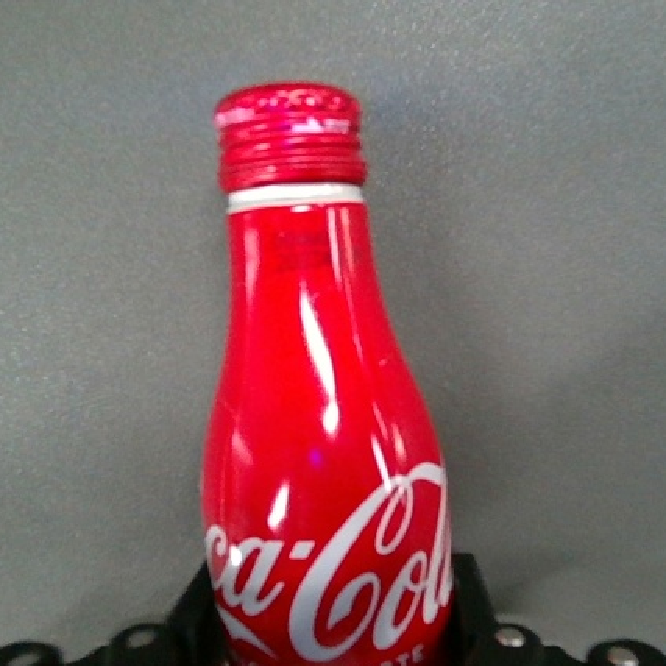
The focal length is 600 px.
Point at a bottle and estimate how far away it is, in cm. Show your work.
Position in the image: (323, 484)
Opposite edges: (211, 423), (426, 410)
Span in pixels = sqrt((426 - 211)**2 + (423 - 410)**2) = 215 px
Real span ~ 4.2 cm
Distance = focal length * real span / span in pixels = 600 * 4.2 / 215 = 11.7 cm
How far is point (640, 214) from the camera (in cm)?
13.7
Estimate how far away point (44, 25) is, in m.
0.128
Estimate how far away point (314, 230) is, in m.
0.109
